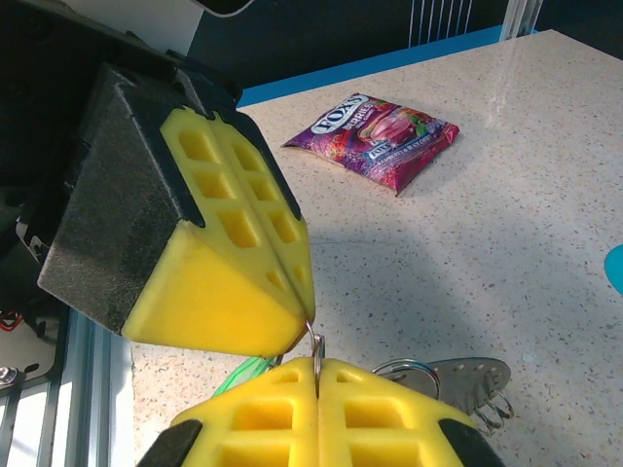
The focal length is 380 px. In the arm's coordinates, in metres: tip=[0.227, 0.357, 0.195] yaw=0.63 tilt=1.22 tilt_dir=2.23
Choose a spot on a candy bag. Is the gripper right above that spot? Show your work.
Candy bag: at (385, 141)
Going straight down, the gripper lands: below the image
Gap right in the image ≈ 0.066 m
Gap up in the image ≈ 0.322 m
Image right, in the arm's axes = (cos(yaw), sin(yaw)) = (cos(0.63), sin(0.63)) = (0.808, 0.589)
Image up, in the arm's axes = (-sin(yaw), cos(yaw)) = (-0.589, 0.808)
Move = gap right × image right + gap up × image up = 0.066 × (0.808, 0.589) + 0.322 × (-0.589, 0.808) = (-0.136, 0.299) m
Goal = tip + move = (0.227, 0.357) + (-0.136, 0.299) = (0.091, 0.656) m
Distance to move = √((-0.136)² + 0.299²) = 0.328 m
Lined up (within 0.02 m)? 0.328 ≥ 0.02, so no
